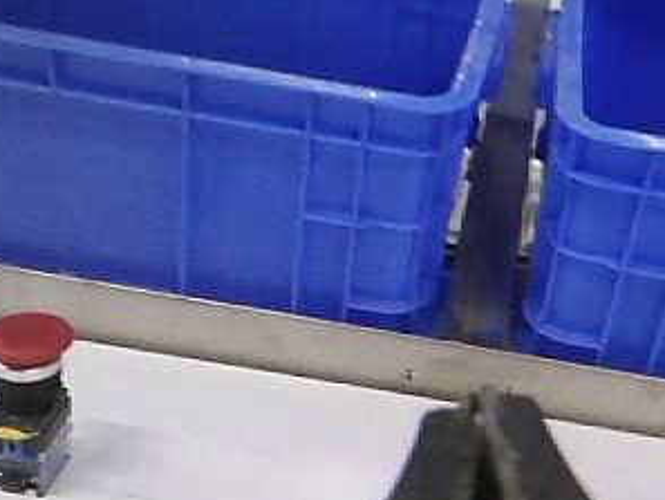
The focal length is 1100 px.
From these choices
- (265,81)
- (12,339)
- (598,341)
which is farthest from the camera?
(598,341)

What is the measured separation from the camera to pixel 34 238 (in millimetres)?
640

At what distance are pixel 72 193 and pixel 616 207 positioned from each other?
11.47 inches

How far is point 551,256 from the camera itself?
1.906 ft

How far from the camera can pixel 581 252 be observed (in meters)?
0.567

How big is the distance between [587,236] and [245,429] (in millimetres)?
202

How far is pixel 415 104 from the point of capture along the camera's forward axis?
21.10 inches

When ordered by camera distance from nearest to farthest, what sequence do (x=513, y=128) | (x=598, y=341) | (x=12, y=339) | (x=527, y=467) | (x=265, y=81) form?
(x=527, y=467) < (x=12, y=339) < (x=265, y=81) < (x=598, y=341) < (x=513, y=128)

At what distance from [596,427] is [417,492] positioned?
21.06 inches

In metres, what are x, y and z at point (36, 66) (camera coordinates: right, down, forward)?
(-0.147, -0.093, 0.573)

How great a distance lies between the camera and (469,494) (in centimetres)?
9.3

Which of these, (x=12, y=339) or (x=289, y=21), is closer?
(x=12, y=339)

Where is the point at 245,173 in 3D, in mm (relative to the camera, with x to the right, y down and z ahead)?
(-45, -40, 584)

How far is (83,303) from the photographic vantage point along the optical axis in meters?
0.642

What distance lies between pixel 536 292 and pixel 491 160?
20.0 cm

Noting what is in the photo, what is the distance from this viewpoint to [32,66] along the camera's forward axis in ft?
1.884

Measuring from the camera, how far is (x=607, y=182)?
538 mm

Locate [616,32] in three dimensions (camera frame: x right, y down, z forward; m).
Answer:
(0.210, -0.160, 0.792)

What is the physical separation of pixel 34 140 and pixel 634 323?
1.093ft

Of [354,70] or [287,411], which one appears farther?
[354,70]

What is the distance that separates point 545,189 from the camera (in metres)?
0.585

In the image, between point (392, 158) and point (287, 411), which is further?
point (287, 411)

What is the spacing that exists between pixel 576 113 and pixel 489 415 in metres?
0.451
